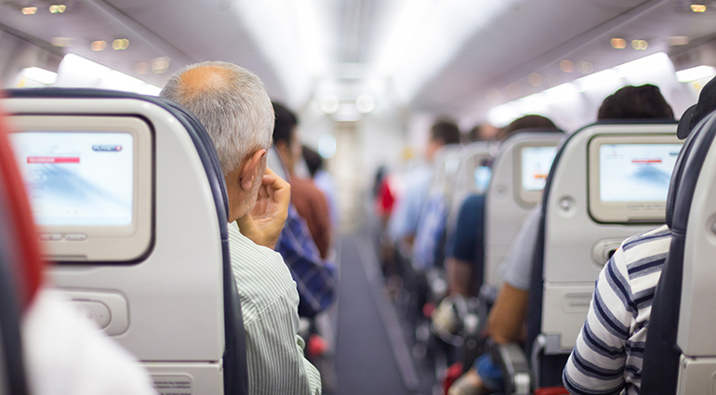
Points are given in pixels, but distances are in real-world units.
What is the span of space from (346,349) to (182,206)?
373 centimetres

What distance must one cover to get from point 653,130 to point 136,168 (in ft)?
4.97

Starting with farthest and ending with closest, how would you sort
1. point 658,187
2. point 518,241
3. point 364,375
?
point 364,375 → point 518,241 → point 658,187

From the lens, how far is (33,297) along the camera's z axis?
0.39 m

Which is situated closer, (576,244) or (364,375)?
(576,244)

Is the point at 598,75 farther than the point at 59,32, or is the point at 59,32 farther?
the point at 598,75

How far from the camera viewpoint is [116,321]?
938 mm

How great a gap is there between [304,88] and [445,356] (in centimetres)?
666

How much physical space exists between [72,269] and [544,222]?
4.66 feet

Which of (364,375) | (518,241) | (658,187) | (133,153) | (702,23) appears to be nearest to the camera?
(133,153)

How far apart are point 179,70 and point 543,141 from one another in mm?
1889

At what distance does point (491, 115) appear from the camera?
26.2 ft

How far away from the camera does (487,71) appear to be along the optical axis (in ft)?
19.1

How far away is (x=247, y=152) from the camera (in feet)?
4.01

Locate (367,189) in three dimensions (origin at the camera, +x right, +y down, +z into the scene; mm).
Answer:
(258, -221, 12492)

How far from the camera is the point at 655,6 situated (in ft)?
8.15

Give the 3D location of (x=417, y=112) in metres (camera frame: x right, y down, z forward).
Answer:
(1.34, -1.92, 10.73)

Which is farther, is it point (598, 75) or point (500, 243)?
point (598, 75)

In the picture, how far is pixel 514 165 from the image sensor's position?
99.9 inches

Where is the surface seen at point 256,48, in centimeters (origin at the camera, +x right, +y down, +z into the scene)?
(-97, -141, 450)

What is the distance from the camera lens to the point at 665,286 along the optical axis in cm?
100

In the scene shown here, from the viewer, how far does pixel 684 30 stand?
238cm

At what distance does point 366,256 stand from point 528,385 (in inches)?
302
